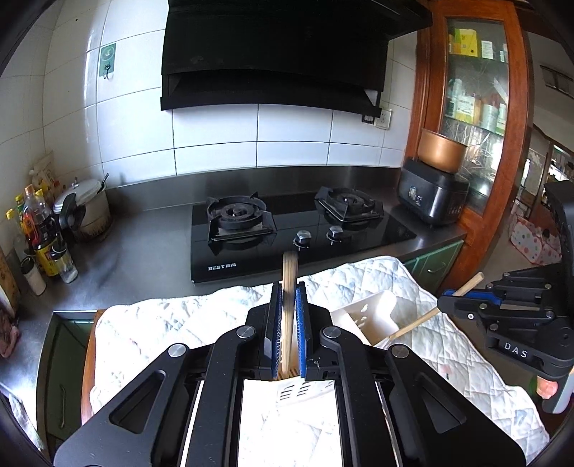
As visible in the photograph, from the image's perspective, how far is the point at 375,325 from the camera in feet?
0.949

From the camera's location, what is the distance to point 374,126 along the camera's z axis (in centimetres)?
95.2

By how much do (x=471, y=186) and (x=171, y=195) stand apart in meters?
1.385

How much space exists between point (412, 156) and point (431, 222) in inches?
19.34

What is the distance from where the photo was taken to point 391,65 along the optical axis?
78.6 centimetres

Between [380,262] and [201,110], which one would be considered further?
[201,110]

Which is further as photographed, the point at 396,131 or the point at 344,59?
the point at 396,131

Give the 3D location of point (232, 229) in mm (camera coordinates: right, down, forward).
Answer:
(-169, -10, 644)

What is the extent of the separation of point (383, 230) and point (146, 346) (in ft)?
2.531

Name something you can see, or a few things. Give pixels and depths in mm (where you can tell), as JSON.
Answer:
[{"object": "holder", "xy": [369, 316], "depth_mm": 288}, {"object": "steel counter", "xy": [150, 244], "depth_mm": 581}, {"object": "black two-burner gas hob", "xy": [287, 230], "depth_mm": 696}, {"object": "black rice cooker", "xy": [430, 197], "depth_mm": 751}, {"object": "pot", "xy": [86, 212]}]

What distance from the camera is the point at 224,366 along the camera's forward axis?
61 millimetres

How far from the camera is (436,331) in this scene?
1.165 ft

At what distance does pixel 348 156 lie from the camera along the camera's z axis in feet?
3.275

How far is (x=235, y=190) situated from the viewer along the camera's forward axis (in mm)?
872

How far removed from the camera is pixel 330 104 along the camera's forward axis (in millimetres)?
763

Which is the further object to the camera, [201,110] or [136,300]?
[201,110]

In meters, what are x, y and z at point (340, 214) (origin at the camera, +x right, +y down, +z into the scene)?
(0.180, -0.065, 0.765)

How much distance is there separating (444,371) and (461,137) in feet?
3.511
